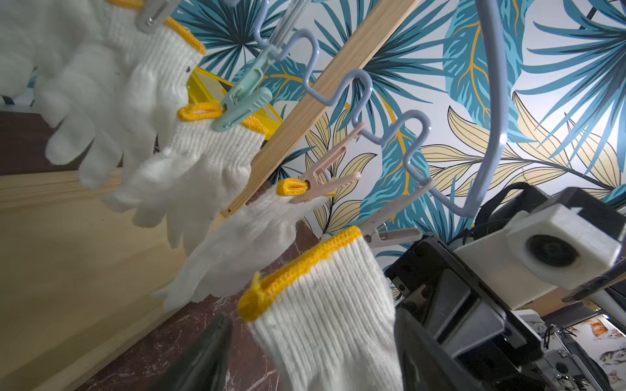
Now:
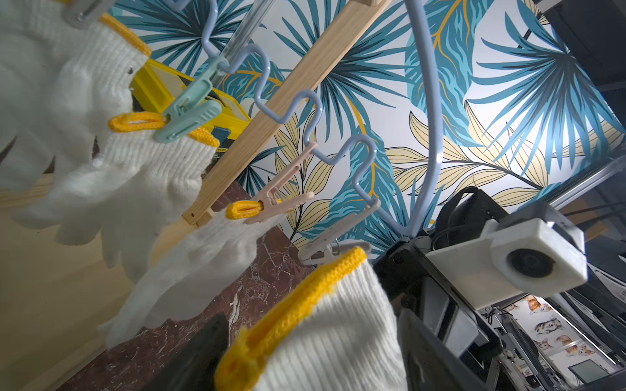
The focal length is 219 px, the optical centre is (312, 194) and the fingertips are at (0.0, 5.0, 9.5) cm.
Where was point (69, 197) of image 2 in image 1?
[144, 183]
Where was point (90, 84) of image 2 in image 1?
[155, 84]
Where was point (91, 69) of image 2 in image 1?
[156, 70]
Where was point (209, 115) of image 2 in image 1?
[261, 102]
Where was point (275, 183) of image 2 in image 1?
[321, 164]
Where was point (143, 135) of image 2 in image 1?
[204, 124]
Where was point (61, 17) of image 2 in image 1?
[134, 24]
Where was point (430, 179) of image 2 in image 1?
[487, 170]
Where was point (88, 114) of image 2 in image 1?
[152, 112]
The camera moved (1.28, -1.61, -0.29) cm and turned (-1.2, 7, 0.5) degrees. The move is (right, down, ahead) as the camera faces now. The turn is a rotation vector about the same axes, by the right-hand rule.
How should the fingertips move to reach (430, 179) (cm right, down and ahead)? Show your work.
Same point in image 1: (487, 170)
Lens distortion: small, but non-square pixels can throw off triangulation
Depth by eye ≈ 15.2 cm
Right of the camera = (x − centre x) × depth ÷ focal length = (430 − 312) × 15.2 ÷ 219 = 8.2 cm
Down from the camera = (y − centre y) × depth ÷ focal length = (179 − 194) × 15.2 ÷ 219 = -1.0 cm
From the fingertips = (right, down, depth) − fingertips = (8.2, -1.0, 15.2) − (0.0, 5.0, 9.5) = (8.2, -6.0, 5.7) cm
Is that point where the fingertips would close? no
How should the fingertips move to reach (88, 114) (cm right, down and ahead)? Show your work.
Same point in image 1: (152, 112)
Lens distortion: small, but non-square pixels can throw off triangulation
Depth by eye ≈ 16.8 cm
Right of the camera ≈ -17.3 cm
Down from the camera ≈ -5.8 cm
From the fingertips = (right, down, depth) − fingertips = (-17.3, -5.8, 16.8) − (0.0, 5.0, 9.5) = (-17.3, -10.8, 7.3) cm
Is that point where the fingertips would close? no
